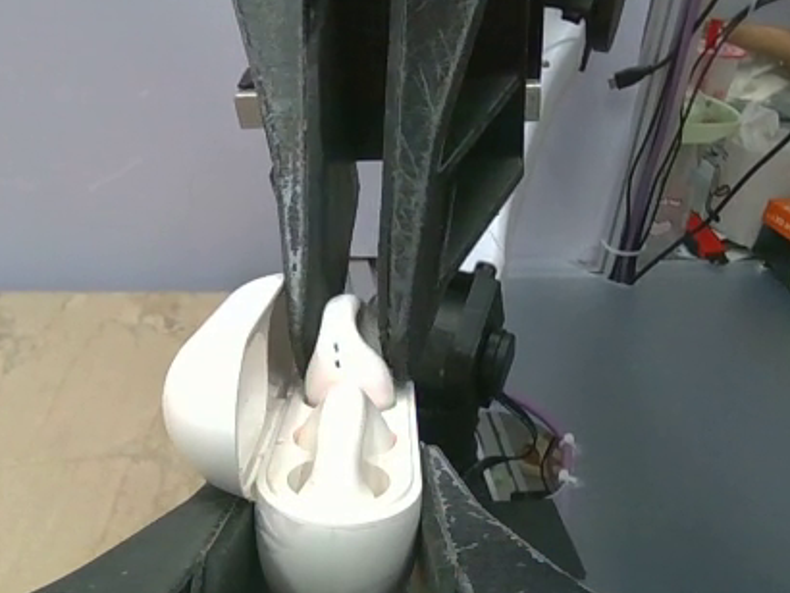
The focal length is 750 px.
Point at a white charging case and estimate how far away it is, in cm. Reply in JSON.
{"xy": [338, 545], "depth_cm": 9.9}
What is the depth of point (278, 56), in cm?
13.9
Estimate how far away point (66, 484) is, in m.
0.485
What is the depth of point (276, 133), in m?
0.139
